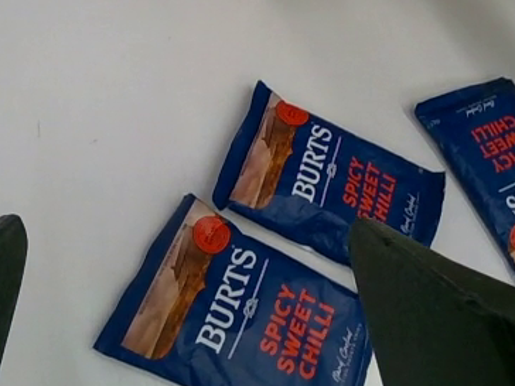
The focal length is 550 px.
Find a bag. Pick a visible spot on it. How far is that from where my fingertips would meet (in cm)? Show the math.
Where the fingertips would meet: at (191, 232), depth ≈ 14.9 cm
Bag: at (220, 314), depth ≈ 39.0 cm
Ahead = object depth - fingertip depth = 39.0 - 14.9 = 24.1 cm
Right of the fingertips ≈ 1.7 cm
Down from the fingertips ≈ 8.9 cm
Straight-line distance = √(ahead² + right² + down²) = √(24.1² + 1.7² + 8.9²) = 25.7 cm
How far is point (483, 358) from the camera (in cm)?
8.3
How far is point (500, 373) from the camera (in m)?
0.078
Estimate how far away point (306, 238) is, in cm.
44.8
